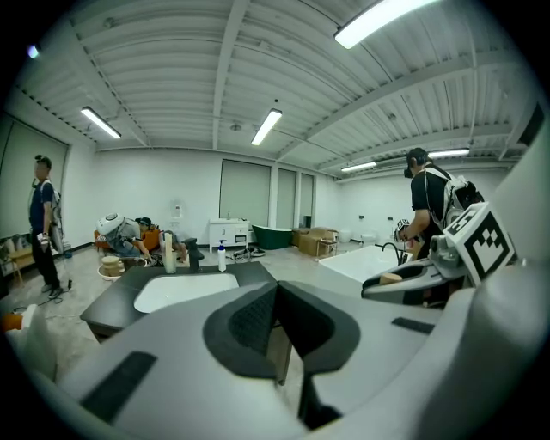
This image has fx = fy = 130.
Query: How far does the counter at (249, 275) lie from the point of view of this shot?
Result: 62.5 cm
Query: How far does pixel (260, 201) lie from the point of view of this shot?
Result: 379.3 cm
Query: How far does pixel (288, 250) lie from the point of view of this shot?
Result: 331.5 cm
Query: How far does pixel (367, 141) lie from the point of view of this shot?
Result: 231.2 cm
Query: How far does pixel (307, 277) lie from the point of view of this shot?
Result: 197.3 cm
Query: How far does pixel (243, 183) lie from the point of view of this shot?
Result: 351.8 cm
